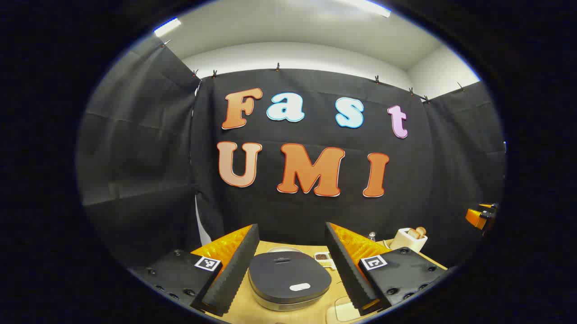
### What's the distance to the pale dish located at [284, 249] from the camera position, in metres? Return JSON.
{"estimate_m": 0.681}

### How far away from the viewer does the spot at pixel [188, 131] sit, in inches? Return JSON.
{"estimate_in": 34.0}

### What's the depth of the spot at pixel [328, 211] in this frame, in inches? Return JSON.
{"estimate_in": 31.8}

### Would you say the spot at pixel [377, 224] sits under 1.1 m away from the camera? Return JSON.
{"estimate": true}

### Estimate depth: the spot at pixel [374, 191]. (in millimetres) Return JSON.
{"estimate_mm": 780}

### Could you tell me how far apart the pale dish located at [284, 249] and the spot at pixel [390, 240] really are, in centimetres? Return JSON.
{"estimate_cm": 73.2}

